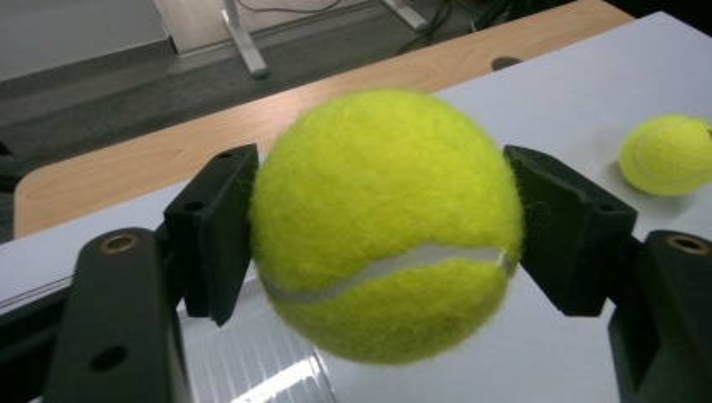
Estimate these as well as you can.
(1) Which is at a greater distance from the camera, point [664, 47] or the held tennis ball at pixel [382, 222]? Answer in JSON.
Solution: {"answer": "point [664, 47]"}
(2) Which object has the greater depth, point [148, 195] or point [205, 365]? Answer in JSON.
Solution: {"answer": "point [148, 195]"}
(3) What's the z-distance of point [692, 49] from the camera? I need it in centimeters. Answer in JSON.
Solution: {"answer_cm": 45.9}
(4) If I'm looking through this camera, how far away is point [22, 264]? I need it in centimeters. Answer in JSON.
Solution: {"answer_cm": 27.2}
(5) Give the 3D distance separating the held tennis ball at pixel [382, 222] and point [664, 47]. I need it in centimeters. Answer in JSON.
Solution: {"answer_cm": 58.2}
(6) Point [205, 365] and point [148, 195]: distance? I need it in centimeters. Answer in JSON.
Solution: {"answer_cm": 16.0}
